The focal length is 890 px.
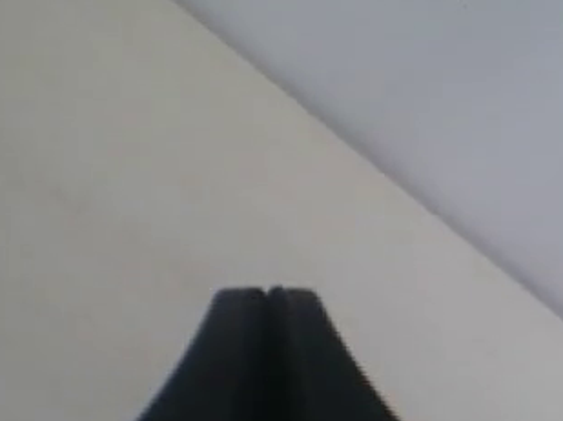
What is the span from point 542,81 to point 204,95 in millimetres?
319

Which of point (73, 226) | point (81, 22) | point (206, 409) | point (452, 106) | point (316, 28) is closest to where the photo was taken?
point (206, 409)

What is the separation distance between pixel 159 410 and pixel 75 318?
0.35m

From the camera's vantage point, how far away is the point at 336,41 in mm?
743

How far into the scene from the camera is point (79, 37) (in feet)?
1.83

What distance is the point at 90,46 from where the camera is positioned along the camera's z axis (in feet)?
1.84

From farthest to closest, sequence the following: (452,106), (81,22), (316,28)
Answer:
(452,106)
(316,28)
(81,22)

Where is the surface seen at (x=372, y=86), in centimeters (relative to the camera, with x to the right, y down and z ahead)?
(8.0, -10.8, 77.9)

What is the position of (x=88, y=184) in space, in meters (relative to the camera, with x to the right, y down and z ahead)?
(-0.104, -0.014, 0.482)

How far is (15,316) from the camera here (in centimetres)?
39.4

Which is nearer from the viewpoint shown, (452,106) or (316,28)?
(316,28)

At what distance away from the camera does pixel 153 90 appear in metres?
0.59

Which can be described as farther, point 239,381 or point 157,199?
point 157,199

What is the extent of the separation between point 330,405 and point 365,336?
0.54 metres

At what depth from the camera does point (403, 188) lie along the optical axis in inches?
34.05

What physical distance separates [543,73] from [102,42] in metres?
0.40

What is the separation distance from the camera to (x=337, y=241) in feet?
2.22

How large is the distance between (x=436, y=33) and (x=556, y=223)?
0.894ft

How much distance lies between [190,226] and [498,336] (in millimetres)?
387

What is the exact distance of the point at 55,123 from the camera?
0.49 metres

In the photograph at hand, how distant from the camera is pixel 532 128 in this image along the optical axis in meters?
0.82

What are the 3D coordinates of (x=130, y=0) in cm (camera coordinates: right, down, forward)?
(-11.0, -15.2, 63.8)

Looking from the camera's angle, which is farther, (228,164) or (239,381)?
(228,164)
